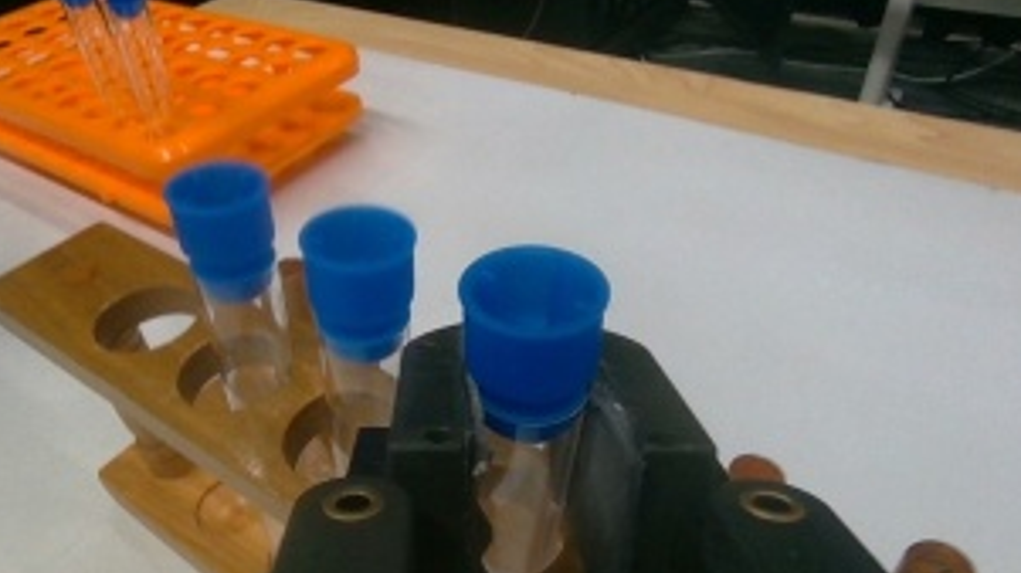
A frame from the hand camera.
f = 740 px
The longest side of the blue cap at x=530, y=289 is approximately 0.020 meters.
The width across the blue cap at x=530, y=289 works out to 0.012 meters.
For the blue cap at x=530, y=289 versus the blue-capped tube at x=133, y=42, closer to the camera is the blue cap.
